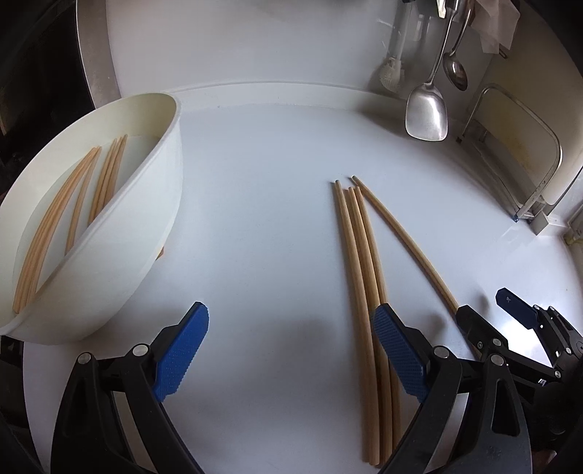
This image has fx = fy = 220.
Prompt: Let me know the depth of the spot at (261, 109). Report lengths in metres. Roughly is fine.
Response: I'd say 0.30 m.

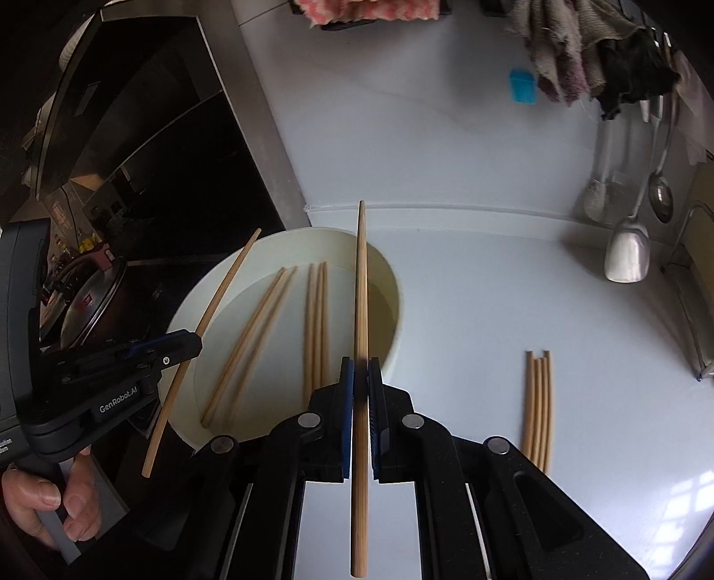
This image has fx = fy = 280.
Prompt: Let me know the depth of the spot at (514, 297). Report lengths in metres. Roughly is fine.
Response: I'd say 0.30 m.

